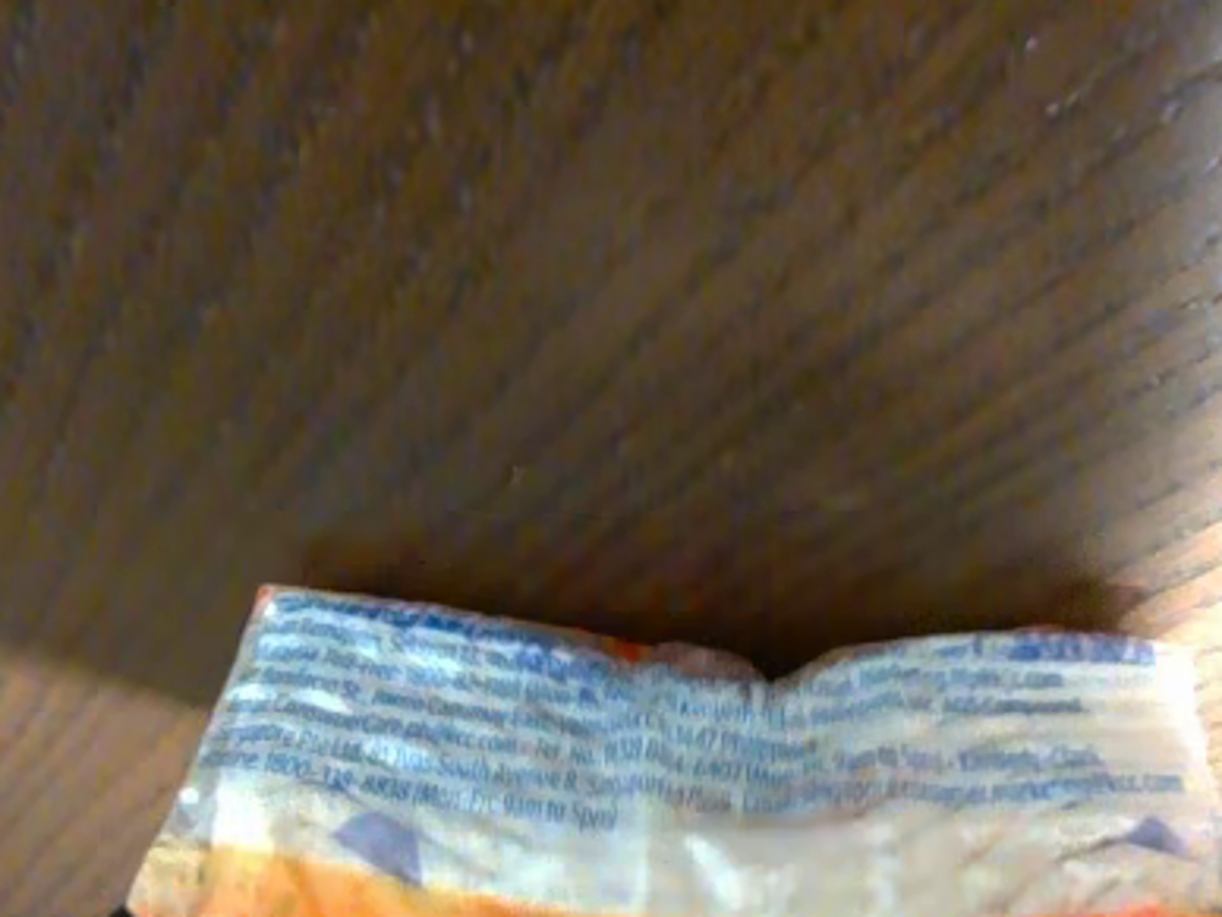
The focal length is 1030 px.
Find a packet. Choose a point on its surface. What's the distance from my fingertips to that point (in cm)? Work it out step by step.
Where the fingertips would meet: at (691, 844), depth ≈ 9.5 cm
Packet: at (530, 833), depth ≈ 6.5 cm
Forward = object depth − fingertip depth = 6.5 − 9.5 = -3.0 cm
Right of the fingertips ≈ -1.0 cm
Down from the fingertips ≈ -1.2 cm
Total distance = √(forward² + right² + down²) = √((-3.0)² + (-1.0)² + (-1.2)²) = 3.4 cm
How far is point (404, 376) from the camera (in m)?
0.065
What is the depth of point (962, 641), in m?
0.075
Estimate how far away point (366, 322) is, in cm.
6.2
